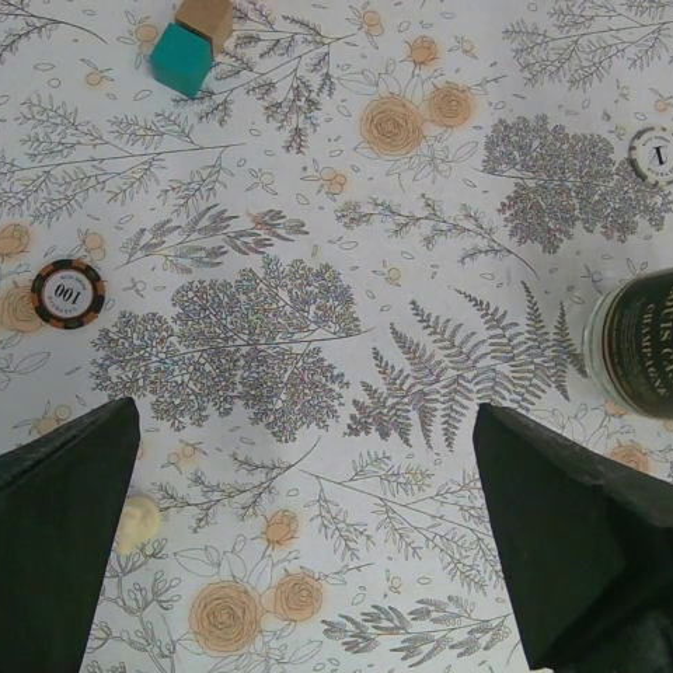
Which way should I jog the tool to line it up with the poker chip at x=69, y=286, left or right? For the poker chip at x=69, y=286, it's left.
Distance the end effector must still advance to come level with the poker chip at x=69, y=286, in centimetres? The poker chip at x=69, y=286 is 15.7cm ahead.
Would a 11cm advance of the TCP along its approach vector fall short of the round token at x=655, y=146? yes
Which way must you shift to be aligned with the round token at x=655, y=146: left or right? For the round token at x=655, y=146, it's right.
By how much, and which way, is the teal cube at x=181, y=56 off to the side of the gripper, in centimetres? Just about 7.2cm to the left.
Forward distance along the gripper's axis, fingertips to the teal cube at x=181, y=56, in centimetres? I'd say 25.4cm.
